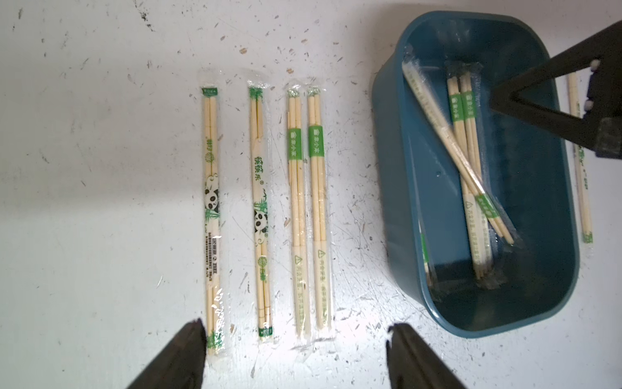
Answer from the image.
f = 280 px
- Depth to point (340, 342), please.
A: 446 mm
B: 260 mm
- B
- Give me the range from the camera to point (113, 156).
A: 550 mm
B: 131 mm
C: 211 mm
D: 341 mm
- C
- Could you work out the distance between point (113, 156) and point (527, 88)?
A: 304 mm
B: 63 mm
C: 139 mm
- A
